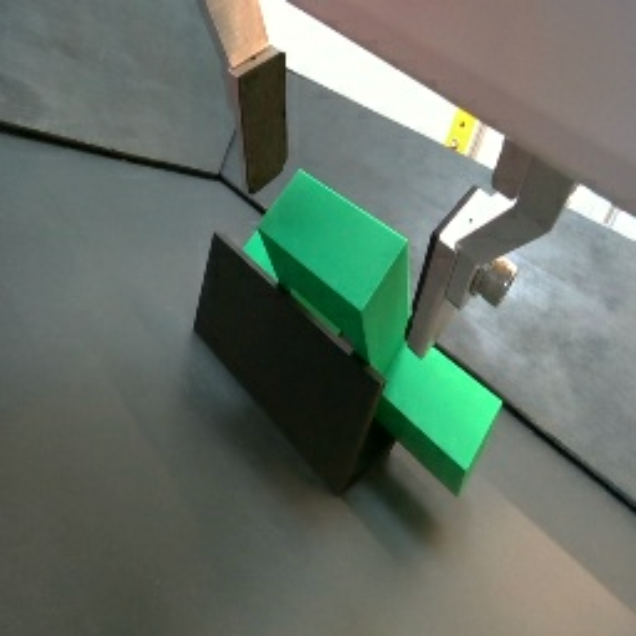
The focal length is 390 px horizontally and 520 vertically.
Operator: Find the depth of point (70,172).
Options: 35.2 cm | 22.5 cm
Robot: 35.2 cm
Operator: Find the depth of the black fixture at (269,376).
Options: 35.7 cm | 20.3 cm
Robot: 20.3 cm
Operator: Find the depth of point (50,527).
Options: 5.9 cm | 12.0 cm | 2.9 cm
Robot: 12.0 cm
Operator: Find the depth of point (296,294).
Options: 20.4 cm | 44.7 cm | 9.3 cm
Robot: 20.4 cm
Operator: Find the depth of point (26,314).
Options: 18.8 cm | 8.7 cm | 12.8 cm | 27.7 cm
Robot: 18.8 cm
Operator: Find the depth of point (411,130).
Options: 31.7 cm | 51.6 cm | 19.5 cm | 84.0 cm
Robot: 51.6 cm
